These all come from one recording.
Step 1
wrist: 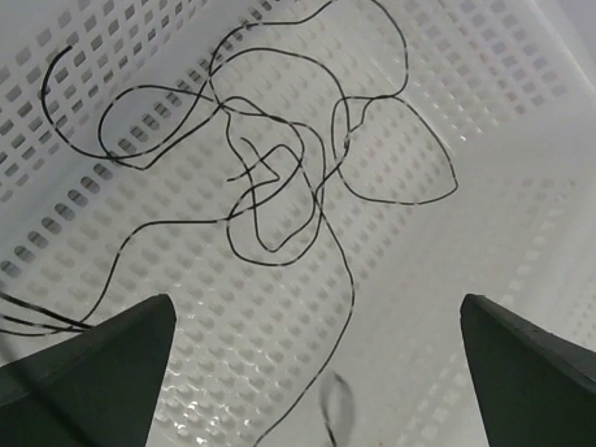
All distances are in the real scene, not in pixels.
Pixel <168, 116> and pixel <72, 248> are 3.5 inches apart.
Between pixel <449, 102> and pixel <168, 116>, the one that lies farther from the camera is pixel <449, 102>.
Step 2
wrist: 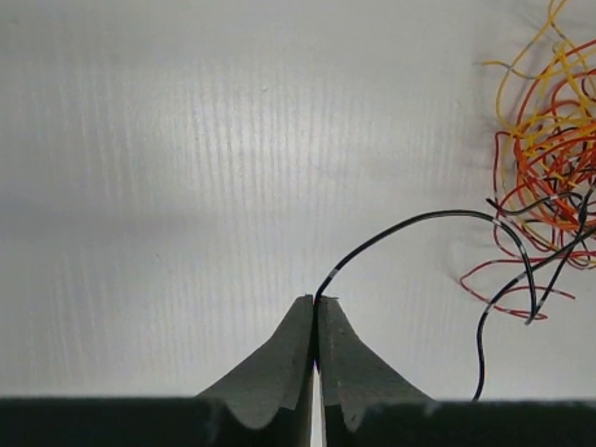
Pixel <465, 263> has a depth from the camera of 10.8 inches.
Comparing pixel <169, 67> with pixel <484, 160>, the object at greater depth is pixel <484, 160>.
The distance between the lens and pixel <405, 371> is 10.9 inches.
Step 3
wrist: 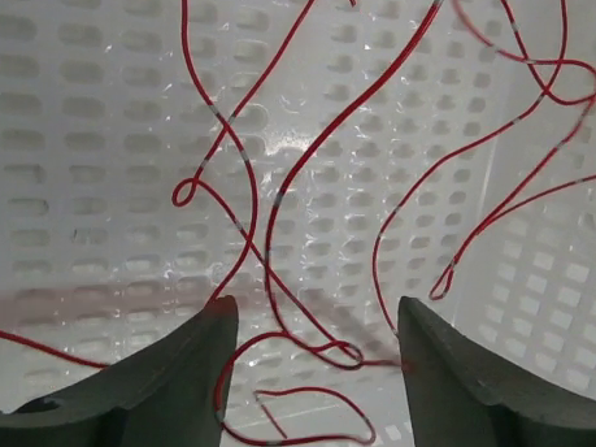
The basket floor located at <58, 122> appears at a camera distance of 5.5 inches.
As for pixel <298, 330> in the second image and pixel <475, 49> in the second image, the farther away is pixel <475, 49> in the second image.
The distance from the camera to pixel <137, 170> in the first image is 11.3 inches.
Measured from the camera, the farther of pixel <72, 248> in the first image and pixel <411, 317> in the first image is pixel <411, 317> in the first image.
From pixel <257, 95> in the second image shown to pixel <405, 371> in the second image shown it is 6.6 inches.
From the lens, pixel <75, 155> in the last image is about 5.6 inches away.
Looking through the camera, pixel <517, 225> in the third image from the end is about 12.1 inches away.
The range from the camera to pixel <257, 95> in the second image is 8.7 inches.
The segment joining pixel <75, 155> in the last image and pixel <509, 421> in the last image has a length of 5.1 inches.
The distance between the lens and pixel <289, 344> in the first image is 12.3 inches.
